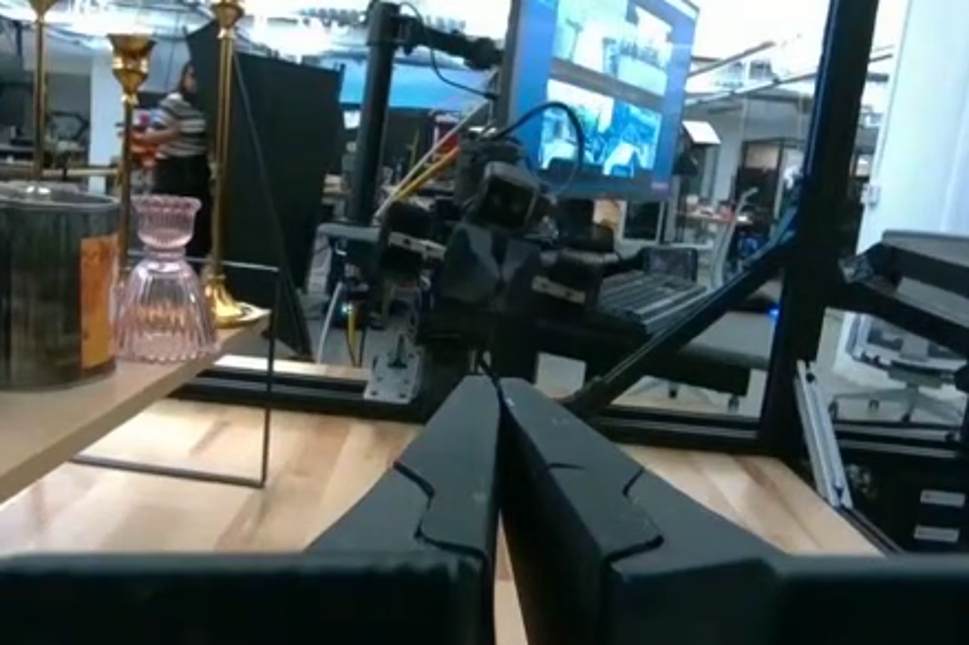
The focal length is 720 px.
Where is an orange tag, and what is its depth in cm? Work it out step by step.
Pixel: (100, 246)
Edges: (98, 237), (98, 365)
Span in the image = 365 - 237 = 128 px
True span ≈ 6.6 cm
Distance = focal length · true span / span in the image = 720 · 6.6 / 128 = 37.1 cm
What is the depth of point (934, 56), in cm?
313.1
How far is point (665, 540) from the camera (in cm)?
6.0
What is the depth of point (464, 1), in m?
4.119
